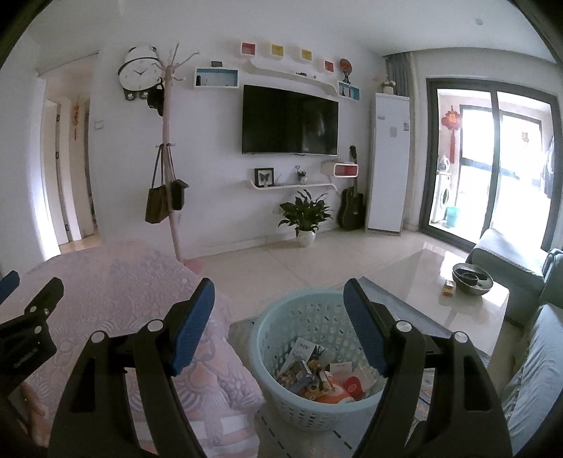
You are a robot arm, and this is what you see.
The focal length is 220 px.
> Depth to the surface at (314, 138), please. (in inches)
80.0
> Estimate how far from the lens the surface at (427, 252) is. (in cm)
115.5
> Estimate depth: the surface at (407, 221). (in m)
2.594
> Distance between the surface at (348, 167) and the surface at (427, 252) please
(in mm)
1410
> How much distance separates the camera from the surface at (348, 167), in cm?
227.7
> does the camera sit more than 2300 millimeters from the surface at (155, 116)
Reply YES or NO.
NO
